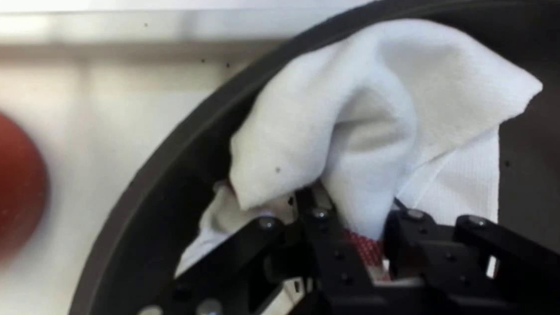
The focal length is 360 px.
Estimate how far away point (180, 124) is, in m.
0.124
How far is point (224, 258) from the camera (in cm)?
10.2
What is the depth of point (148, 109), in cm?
17.5
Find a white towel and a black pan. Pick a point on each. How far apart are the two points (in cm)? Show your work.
White towel: pixel (377, 115), depth: about 12.8 cm
Black pan: pixel (523, 16), depth: about 12.9 cm
Offset in the image plane: about 6.3 cm
Depth offset = 12.9 - 12.8 = 0.1 cm
Straight-line distance = sqrt(offset in the image plane^2 + depth offset^2) = sqrt(6.3^2 + 0.1^2) = 6.3 cm
